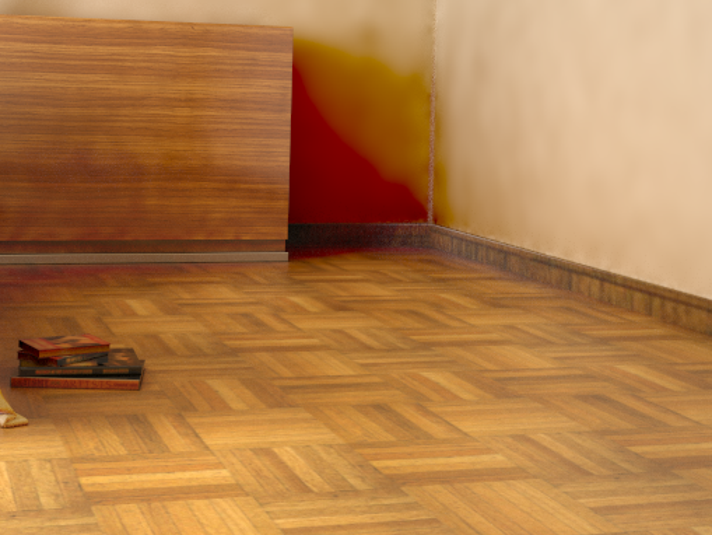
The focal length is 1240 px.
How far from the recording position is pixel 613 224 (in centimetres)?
413

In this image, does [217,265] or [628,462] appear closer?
[628,462]

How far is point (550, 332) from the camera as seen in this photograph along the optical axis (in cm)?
361

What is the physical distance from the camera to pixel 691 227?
12.3 feet

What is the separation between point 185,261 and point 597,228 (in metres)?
1.50

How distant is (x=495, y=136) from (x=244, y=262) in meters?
1.09

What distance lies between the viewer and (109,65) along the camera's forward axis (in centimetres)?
442

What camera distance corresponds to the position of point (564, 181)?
4396 millimetres

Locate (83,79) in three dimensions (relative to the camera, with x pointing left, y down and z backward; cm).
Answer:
(99, -67, -439)

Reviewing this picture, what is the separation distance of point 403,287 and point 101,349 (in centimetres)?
166

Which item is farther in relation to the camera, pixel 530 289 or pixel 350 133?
pixel 350 133

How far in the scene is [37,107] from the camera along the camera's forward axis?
4351 mm

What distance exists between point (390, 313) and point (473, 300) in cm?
40

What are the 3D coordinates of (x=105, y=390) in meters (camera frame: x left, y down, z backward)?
(0.54, 0.26, -2.71)

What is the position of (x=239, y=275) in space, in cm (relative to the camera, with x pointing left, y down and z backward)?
(41, 3, -440)

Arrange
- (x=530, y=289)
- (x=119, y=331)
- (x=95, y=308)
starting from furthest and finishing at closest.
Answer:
(x=530, y=289) > (x=95, y=308) > (x=119, y=331)

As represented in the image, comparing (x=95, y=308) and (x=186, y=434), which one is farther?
(x=95, y=308)

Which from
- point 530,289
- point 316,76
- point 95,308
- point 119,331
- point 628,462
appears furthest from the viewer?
point 316,76

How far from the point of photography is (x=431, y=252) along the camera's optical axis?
206 inches

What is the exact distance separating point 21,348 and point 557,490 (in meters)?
1.24

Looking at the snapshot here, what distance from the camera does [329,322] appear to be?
11.8 feet

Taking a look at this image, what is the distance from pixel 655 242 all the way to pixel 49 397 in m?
2.05

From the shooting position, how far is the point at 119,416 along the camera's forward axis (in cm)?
251
